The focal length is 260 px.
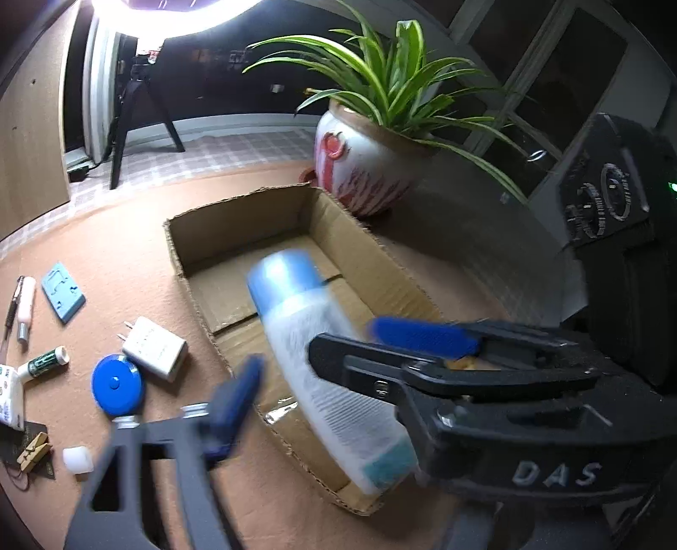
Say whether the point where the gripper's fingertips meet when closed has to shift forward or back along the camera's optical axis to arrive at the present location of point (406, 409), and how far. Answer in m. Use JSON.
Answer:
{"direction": "back", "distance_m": 0.069}

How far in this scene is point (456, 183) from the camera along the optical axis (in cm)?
70.2

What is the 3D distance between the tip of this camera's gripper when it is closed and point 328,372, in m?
0.038

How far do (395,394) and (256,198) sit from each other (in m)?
0.224

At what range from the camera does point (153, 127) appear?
0.332 m

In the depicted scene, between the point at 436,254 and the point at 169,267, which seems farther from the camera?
the point at 436,254

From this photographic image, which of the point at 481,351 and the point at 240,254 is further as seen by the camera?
the point at 240,254

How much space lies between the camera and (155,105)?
0.247 m

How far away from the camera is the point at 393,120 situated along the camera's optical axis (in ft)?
0.854

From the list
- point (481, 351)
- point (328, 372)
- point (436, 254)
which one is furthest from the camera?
point (436, 254)

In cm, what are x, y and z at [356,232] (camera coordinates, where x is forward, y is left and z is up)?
(26.1, -1.8, 5.6)

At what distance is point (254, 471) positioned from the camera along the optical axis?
15.1 cm

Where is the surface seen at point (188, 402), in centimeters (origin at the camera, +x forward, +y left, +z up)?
(16.4, 11.7, -8.9)

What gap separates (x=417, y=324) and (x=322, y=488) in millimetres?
113

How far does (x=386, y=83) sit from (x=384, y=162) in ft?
0.320

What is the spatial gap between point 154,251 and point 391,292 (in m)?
0.253

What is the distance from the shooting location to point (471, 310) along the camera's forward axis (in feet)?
1.155

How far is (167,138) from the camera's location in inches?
13.97

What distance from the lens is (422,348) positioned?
0.141 metres

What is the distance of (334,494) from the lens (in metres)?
0.110

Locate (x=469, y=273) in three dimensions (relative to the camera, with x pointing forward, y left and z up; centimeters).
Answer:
(40.9, -22.2, 2.3)

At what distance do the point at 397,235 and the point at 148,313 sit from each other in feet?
1.124

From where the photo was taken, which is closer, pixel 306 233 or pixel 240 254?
pixel 240 254

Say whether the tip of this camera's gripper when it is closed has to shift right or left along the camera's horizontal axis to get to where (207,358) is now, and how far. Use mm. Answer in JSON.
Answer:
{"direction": "left", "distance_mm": 108}

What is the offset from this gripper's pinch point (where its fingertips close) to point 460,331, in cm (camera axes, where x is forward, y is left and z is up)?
(0.1, -6.6, 1.1)

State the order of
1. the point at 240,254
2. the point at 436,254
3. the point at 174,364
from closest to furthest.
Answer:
the point at 174,364 → the point at 240,254 → the point at 436,254

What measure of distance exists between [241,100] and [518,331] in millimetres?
608
